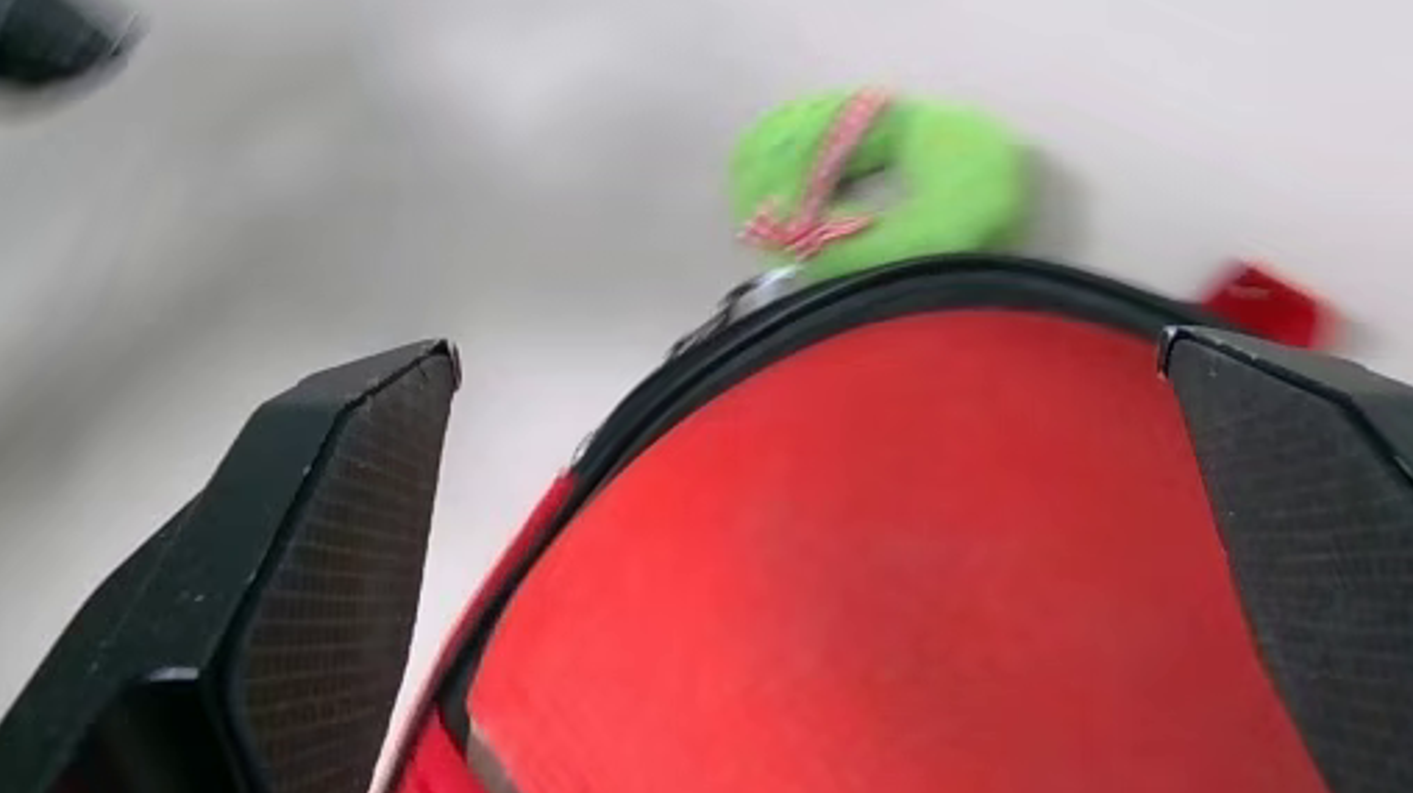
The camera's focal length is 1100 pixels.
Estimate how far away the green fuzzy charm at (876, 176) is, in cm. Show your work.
Physical size: about 7.1 cm
Endpoints: (732, 201), (1026, 151)
Apparent size = sqrt((1026 - 732)^2 + (201 - 151)^2) = 298 px
Distance = focal length * physical size / apparent size = 1100 * 7.1 / 298 = 26.2 cm
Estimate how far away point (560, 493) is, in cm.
23.8
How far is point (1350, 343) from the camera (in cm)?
20.7
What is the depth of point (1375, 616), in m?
0.072
